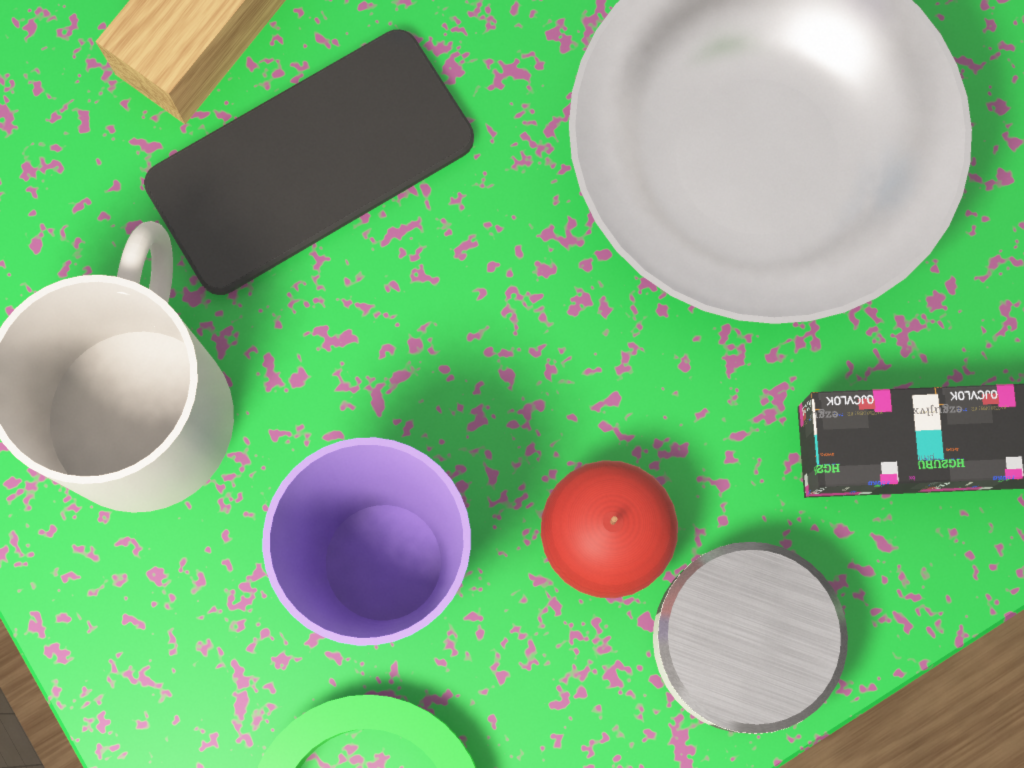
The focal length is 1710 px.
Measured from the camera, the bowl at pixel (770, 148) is 84cm away.
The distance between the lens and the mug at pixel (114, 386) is 81cm.
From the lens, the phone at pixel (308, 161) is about 83cm away.
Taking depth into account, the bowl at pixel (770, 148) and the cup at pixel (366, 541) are 27cm apart.
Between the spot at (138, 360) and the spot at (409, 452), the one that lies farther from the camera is the spot at (138, 360).
